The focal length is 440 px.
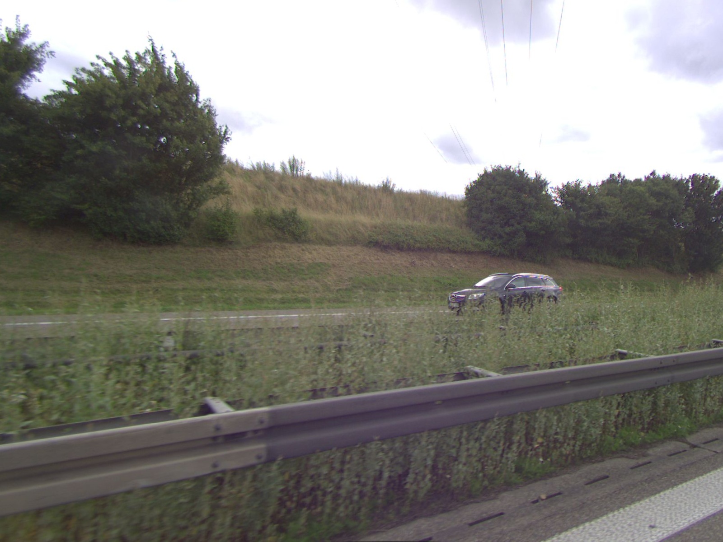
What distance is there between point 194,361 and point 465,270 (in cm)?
2317

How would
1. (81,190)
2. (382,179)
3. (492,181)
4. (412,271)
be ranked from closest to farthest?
(81,190)
(412,271)
(492,181)
(382,179)

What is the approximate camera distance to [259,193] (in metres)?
27.7

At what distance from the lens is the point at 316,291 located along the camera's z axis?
19895 millimetres

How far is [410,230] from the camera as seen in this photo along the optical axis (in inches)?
1039

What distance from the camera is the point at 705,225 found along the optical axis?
36.8m

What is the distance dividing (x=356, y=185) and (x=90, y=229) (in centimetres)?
1880

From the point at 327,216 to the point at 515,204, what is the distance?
1280cm

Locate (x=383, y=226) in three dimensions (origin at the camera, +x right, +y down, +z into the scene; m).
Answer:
(1.34, -2.52, 25.99)

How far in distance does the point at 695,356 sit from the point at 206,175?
19769 mm

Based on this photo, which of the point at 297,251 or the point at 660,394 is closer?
the point at 660,394

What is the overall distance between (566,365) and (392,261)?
1984 centimetres

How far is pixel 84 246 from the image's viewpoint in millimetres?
18026

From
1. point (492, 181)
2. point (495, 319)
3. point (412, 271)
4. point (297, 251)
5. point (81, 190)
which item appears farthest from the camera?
point (492, 181)

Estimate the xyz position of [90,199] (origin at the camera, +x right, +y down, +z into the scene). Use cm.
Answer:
(-1041, -262, 1796)

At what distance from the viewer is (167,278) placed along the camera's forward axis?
17725 mm

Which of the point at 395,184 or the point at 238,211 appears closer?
the point at 238,211

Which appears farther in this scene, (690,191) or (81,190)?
(690,191)

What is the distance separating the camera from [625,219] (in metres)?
32.9

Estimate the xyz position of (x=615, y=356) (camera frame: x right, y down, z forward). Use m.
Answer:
(2.55, 0.82, 4.30)

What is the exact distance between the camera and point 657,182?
3573 centimetres

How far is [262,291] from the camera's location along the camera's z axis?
61.8ft

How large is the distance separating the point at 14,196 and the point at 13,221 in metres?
0.90
